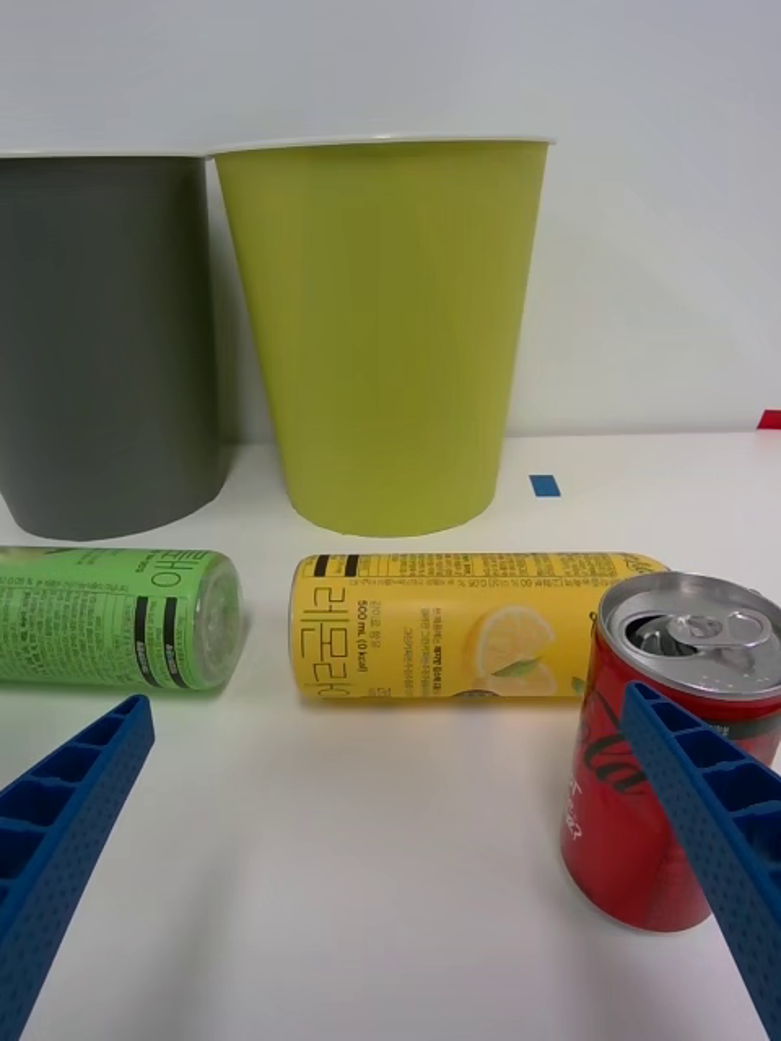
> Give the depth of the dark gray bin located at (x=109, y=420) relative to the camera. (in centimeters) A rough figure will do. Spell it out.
thirty-nine centimetres
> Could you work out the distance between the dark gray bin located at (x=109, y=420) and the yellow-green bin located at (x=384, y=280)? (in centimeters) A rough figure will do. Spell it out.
nineteen centimetres
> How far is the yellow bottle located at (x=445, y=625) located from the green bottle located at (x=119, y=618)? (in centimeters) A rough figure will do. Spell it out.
fourteen centimetres
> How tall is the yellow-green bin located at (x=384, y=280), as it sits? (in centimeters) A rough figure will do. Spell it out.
twenty-two centimetres
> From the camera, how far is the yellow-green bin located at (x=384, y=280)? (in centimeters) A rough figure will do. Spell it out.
thirty-three centimetres
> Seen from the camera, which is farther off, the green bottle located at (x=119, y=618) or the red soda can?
the green bottle
